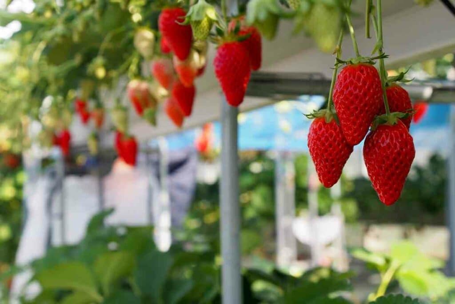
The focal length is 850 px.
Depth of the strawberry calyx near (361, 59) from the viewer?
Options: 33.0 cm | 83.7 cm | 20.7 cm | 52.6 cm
52.6 cm
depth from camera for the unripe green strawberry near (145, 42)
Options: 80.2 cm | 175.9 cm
80.2 cm
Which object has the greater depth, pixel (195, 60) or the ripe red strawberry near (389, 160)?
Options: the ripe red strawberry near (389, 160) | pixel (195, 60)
pixel (195, 60)
